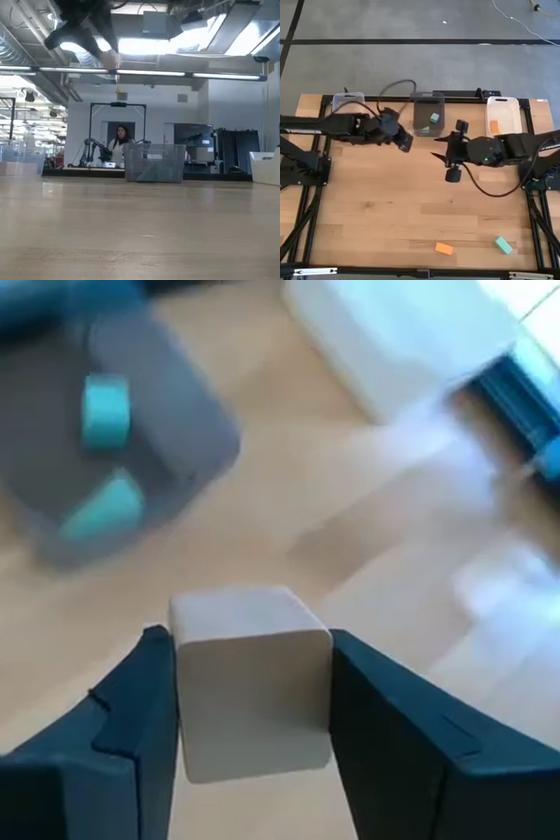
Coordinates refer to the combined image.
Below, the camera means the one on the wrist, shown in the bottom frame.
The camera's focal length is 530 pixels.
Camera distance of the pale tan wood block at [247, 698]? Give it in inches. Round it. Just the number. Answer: 4
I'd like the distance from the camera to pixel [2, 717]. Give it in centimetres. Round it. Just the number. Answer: 28
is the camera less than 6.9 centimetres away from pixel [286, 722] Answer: no
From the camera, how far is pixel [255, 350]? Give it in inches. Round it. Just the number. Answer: 19
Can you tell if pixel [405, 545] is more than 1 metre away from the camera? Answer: no
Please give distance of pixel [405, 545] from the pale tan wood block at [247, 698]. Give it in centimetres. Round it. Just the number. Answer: 38
